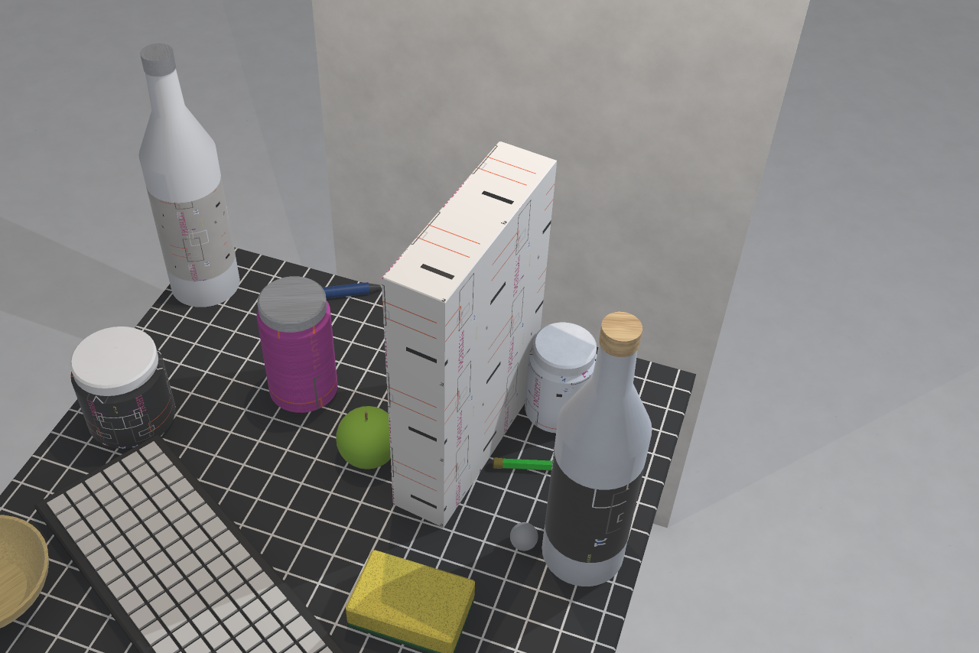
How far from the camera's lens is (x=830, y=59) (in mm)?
3022

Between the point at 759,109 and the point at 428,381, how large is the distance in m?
0.642

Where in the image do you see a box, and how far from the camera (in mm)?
(465,328), 879 mm

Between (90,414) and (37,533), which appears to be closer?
(37,533)

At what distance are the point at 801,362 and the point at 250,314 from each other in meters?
1.365

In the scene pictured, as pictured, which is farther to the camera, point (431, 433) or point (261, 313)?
point (261, 313)

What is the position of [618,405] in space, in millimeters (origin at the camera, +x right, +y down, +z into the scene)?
(98, 60, 842)

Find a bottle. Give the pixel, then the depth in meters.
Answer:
[598,462], 0.862 meters

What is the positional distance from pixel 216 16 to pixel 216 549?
94.09 inches

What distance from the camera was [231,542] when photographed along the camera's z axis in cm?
99.5

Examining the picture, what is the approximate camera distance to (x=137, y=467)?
105.1 centimetres

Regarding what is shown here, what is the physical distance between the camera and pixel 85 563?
3.209 feet

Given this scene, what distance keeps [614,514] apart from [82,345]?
1.731 feet

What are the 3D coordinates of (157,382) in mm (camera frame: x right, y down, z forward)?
(-317, 54, 1049)

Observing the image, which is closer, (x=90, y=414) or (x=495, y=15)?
(x=90, y=414)

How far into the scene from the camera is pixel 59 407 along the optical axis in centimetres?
209.2

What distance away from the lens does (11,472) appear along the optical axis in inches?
78.18

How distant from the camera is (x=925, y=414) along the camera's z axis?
2154 mm

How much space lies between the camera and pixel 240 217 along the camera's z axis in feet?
8.158
